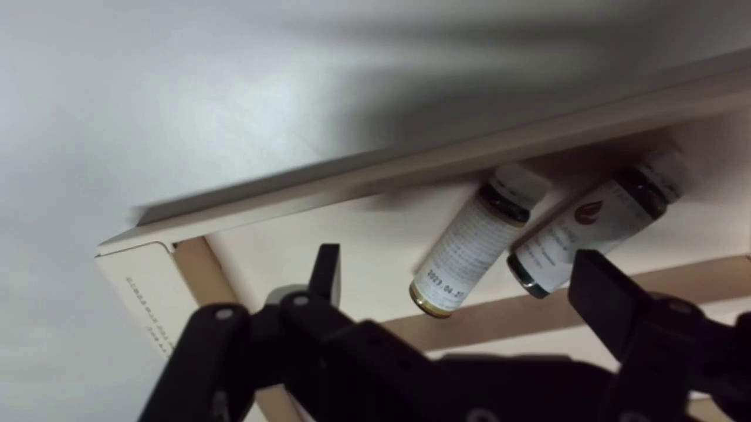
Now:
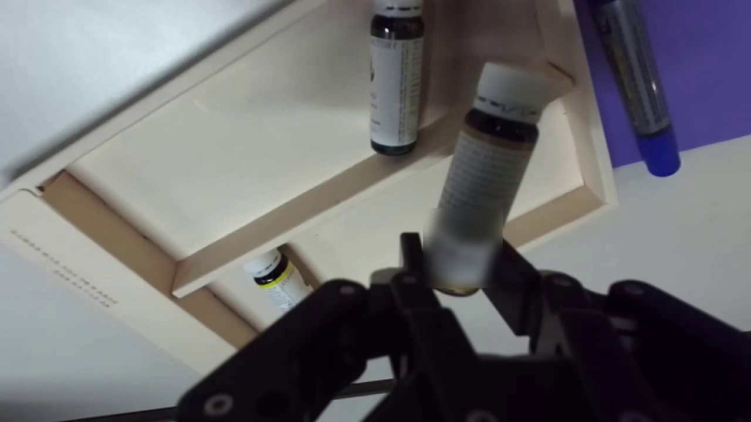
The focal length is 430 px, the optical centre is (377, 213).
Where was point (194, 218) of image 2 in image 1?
hidden
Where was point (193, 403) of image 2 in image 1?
on the gripper
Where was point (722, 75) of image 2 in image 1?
out of view
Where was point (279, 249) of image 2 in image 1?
hidden
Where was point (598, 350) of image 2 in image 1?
on the gripper
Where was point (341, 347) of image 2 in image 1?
on the gripper
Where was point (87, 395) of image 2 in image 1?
out of view
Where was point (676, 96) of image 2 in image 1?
out of view
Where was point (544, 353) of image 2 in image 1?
on the gripper
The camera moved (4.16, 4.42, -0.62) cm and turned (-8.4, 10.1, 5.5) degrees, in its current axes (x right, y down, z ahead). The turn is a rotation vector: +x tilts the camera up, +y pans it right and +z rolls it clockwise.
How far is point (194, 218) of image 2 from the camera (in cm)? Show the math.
Match in image 1: hidden, so can't triangulate
Depth by eye ≈ 24.2 cm
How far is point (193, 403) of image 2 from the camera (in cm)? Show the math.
Match in image 1: it moves with the camera, so can't triangulate
Depth by eye ≈ 8.0 cm
